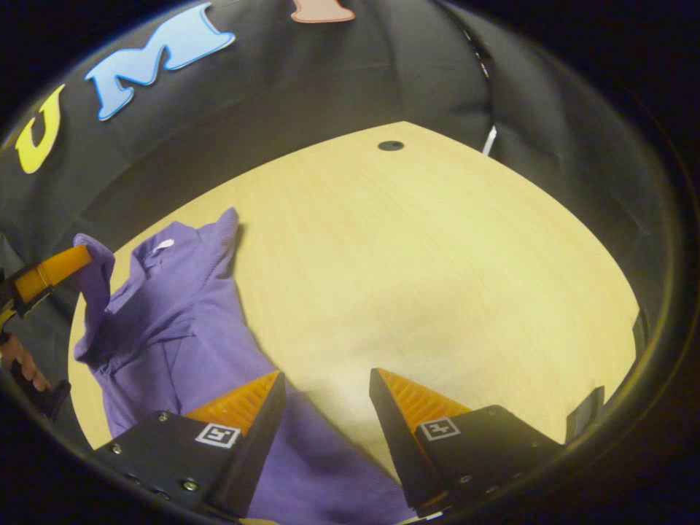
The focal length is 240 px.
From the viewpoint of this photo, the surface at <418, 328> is 202mm away.
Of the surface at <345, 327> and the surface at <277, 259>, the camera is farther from the surface at <277, 259>.
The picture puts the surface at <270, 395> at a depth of 103mm.
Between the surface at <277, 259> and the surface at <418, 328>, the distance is 196mm.
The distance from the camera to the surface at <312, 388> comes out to 181mm.
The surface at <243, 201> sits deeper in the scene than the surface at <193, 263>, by 129mm.
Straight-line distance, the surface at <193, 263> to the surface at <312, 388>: 256mm.
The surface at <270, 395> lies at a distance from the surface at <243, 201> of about 417mm.
